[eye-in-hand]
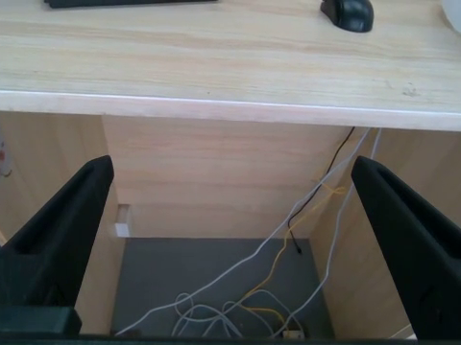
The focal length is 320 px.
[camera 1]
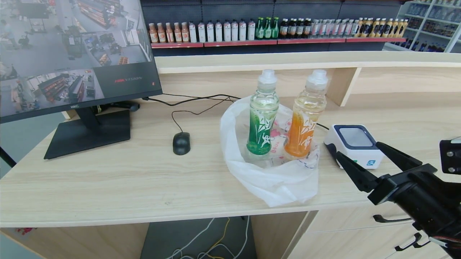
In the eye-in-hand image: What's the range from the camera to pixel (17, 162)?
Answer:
Approximately 42.6 cm.
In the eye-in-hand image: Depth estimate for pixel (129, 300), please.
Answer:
Approximately 104.3 cm.
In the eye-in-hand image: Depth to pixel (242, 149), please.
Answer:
Approximately 92.7 cm.
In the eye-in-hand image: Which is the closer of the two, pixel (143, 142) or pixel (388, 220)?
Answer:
Pixel (388, 220).
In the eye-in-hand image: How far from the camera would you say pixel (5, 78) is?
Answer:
Approximately 24.9 cm.
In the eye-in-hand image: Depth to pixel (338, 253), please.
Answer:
Approximately 105.2 cm.
